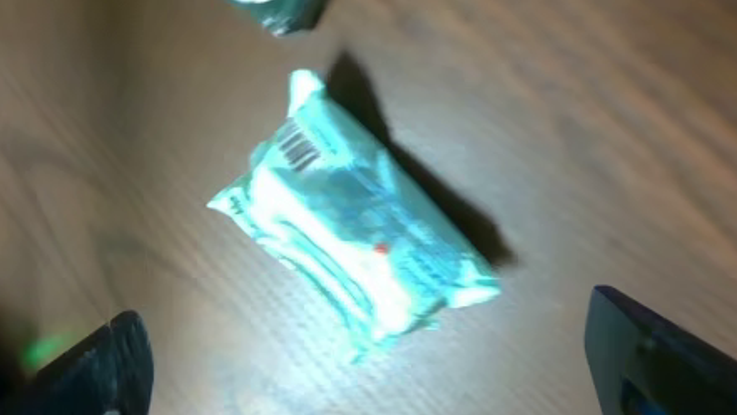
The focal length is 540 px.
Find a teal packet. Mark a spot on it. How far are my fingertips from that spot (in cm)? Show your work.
Where the fingertips would meet: pixel (351, 347), depth: about 9.5 cm
Teal packet: pixel (326, 201), depth: about 22.6 cm
Ahead = object depth - fingertip depth = 22.6 - 9.5 = 13.1 cm
Right of the fingertips: about -1.1 cm
Down from the fingertips: about -1.3 cm
Total distance = sqrt(ahead^2 + right^2 + down^2) = sqrt(13.1^2 + (-1.1)^2 + (-1.3)^2) = 13.2 cm
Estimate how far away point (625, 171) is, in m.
0.209
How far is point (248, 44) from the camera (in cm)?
27.2
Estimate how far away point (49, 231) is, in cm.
36.1
